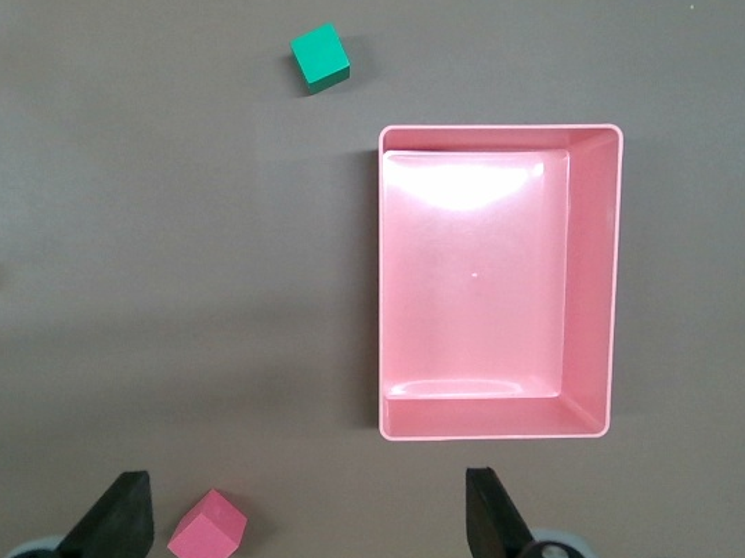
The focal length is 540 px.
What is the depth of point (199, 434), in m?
0.665
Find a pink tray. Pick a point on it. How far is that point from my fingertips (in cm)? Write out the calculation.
Where the fingertips would meet: pixel (309, 477), depth ≈ 16.4 cm
Pink tray: pixel (499, 235), depth ≈ 63.3 cm
Forward = object depth - fingertip depth = 63.3 - 16.4 = 46.9 cm
Right of the fingertips ≈ 19.4 cm
Down from the fingertips ≈ -11.6 cm
Distance = √(forward² + right² + down²) = √(46.9² + 19.4² + (-11.6)²) = 52.1 cm
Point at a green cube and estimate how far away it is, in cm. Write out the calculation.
Pixel: (318, 51)
Edge pixels: (300, 67), (343, 49)
Apparent size = √((343 - 300)² + (67 - 49)²) = 47 px
True size ≈ 4.9 cm
Distance from the camera = focal length · true size / apparent size = 540 · 4.9 / 47 = 56.3 cm
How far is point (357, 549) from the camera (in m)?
0.684
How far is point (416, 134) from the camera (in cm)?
54.7
